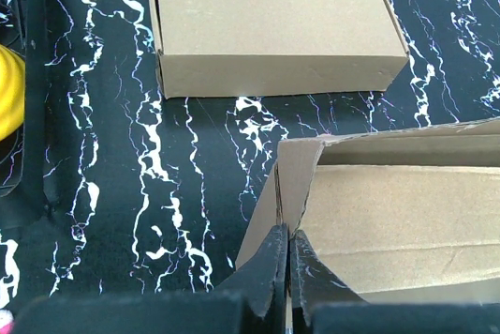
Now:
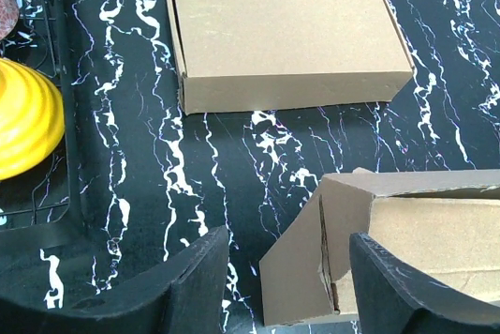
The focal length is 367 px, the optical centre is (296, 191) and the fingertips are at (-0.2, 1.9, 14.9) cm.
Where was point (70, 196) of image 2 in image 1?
[24, 171]
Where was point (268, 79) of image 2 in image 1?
[251, 60]
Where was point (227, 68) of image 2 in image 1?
[206, 46]
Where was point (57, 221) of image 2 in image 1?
[6, 197]
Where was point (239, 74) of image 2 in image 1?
[219, 53]
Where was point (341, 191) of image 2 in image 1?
[294, 150]
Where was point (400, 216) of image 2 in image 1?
[371, 185]
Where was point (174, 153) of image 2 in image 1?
[151, 137]
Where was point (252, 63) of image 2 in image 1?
[234, 42]
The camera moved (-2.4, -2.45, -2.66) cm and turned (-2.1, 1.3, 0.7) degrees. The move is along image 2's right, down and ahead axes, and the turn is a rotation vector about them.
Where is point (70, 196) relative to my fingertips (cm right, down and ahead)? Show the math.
Match in image 1: (24, 171)
Lens distortion: small
Corrected for the turn = (24, 171) rotated by (2.1, -1.3, -0.7) degrees = (10, 160)
Shift in x = 10 - 70 = -60 px
Pixels from centre = 10 - 296 = -286 px
Depth = (focal length * move right - pixels from centre * move ahead) / shift = (367 * (-2.4) - (-286) * (-2.66)) / (-60) = (-880.8 - 760.76) / (-60) = -1641.56 / (-60) = 27.4 cm
Right of the camera ≈ -17.1 cm
Down from the camera ≈ 0.4 cm
Offset = (right, down, depth) - fingertips = (-17.1, 0.4, 27.4) - (-0.2, 1.9, 14.9) = (-16.9, -1.5, 12.5) cm
Is that point where the fingertips would close? no
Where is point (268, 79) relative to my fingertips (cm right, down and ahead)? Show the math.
Match in image 1: (251, 60)
Lens distortion: small
Corrected for the turn = (251, 60) rotated by (2.1, -1.3, -0.7) degrees = (240, 45)
Shift in y = 45 - 79 = -34 px
Pixels from centre = 45 - 191 = -146 px
Depth = (focal length * move down - pixels from centre * move ahead) / shift = (367 * (-2.45) - (-146) * (-2.66)) / (-34) = (-899.15 - 388.36) / (-34) = -1287.51 / (-34) = 37.9 cm
Right of the camera = (x - centre x) * depth / focal length = (268 - 296) * 37.9 / 367 = -2.9 cm
Down from the camera = (y - centre y) * depth / focal length = (79 - 191) * 37.9 / 367 = -11.6 cm
Offset = (right, down, depth) - fingertips = (-2.9, -11.6, 37.9) - (-0.2, 1.9, 14.9) = (-2.7, -13.5, 23.0) cm
Is that point where the fingertips would close? no
